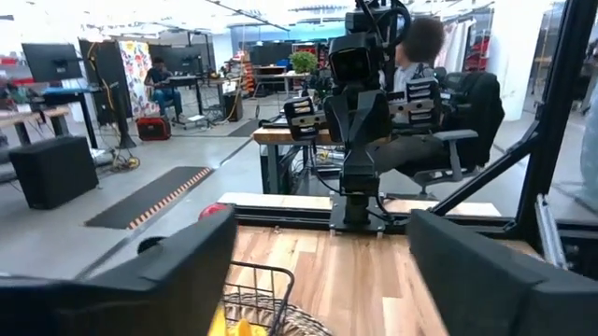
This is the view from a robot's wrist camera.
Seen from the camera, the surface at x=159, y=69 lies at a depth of 513.9 centimeters.
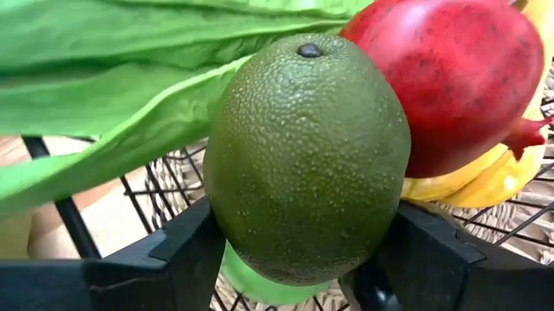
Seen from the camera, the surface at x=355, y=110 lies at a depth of 6.7 centimeters.
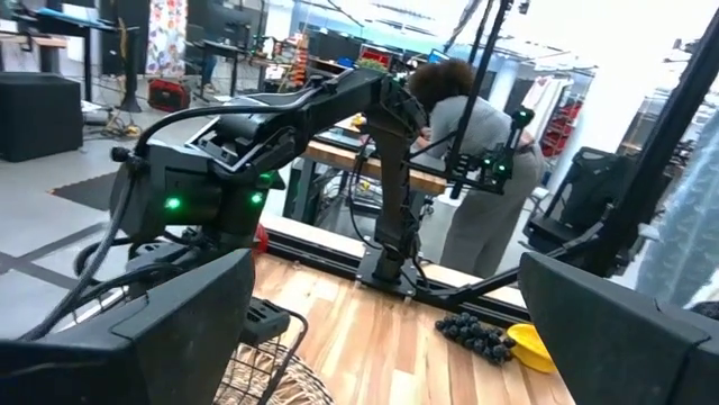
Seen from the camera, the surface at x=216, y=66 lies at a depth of 512.3 centimeters.
